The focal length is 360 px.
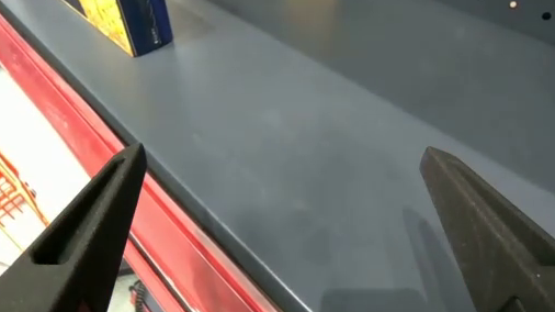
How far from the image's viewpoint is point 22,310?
0.063 meters

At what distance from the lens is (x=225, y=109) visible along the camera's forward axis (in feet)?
0.744

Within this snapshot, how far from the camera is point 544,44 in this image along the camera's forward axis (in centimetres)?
31.3

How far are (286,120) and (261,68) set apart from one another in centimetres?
6.1

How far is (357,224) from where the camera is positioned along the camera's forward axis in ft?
0.562

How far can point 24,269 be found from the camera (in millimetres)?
71

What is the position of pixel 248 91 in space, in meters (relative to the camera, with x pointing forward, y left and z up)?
(0.241, 0.020, 0.043)

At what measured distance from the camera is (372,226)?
0.170m

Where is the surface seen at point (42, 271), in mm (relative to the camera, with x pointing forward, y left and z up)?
(70, 49, -24)

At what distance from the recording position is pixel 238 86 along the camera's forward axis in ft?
0.804

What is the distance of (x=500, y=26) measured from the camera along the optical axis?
33.0 cm

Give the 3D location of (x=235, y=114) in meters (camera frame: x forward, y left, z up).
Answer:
(0.224, 0.027, 0.026)

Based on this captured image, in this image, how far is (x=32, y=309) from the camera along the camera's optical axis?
0.207 feet

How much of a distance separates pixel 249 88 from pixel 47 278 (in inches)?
7.46
